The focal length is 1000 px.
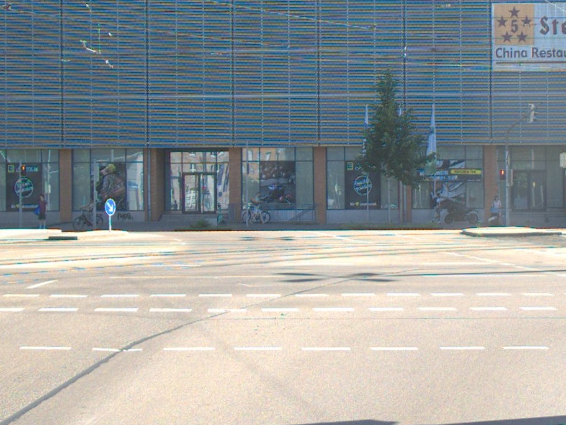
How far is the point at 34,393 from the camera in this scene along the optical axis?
7.95m

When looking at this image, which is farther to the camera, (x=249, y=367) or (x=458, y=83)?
(x=458, y=83)

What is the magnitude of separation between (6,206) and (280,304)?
179 ft

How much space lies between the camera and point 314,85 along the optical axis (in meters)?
62.5

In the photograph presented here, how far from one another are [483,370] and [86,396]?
3.50 m

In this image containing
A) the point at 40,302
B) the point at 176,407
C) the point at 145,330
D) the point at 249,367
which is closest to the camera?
the point at 176,407

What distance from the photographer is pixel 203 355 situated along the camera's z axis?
969cm

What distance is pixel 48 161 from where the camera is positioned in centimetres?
6520

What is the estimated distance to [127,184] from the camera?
64630mm

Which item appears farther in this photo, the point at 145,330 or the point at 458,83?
the point at 458,83

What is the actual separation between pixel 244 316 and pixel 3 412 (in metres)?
5.41

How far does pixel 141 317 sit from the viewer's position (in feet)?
40.3

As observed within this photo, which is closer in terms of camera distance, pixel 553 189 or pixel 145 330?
pixel 145 330

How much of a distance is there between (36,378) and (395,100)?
181ft

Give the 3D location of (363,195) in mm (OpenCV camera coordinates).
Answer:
(5084, -1032, 62956)

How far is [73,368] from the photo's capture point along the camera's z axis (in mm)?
9037

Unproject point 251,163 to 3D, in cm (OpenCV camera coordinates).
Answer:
(-196, -297, 6370)

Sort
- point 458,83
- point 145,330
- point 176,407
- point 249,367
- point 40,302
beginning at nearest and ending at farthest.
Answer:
point 176,407
point 249,367
point 145,330
point 40,302
point 458,83

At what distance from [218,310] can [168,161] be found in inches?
2120

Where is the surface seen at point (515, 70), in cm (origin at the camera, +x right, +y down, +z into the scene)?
(1442, -840, 6117)

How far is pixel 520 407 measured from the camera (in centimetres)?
736

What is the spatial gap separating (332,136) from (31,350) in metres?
53.1

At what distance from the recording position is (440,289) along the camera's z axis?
609 inches
